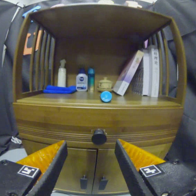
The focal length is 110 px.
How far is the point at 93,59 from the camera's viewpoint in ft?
1.994

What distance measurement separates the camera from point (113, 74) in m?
0.623

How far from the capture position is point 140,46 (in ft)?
1.918

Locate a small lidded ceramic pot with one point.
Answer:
(105, 83)

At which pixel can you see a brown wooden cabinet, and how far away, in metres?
[172,75], 0.822 metres

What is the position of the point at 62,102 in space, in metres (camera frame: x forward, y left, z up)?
(0.304, 0.098, -0.015)

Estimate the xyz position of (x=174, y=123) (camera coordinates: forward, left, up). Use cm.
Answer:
(29.5, -25.5, -9.7)

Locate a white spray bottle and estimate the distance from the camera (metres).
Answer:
(62, 73), 0.575 metres

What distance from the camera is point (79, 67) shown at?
2.021 ft

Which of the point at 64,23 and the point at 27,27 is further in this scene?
the point at 64,23

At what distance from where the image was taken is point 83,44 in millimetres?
589

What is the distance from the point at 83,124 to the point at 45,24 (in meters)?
0.532

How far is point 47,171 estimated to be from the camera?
0.225ft

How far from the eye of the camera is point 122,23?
1.252 feet

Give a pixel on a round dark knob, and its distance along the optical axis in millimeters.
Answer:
(99, 137), 264 millimeters

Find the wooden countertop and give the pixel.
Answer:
[47, 99]

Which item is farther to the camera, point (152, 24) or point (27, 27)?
point (152, 24)

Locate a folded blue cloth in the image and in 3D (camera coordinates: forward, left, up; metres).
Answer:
(59, 89), at (0.486, 0.173, 0.043)

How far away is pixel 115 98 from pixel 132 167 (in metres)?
0.317

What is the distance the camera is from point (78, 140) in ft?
0.986

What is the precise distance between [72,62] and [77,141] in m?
0.499

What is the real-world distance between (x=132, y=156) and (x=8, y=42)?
1513 millimetres

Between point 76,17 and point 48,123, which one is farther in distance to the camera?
point 76,17
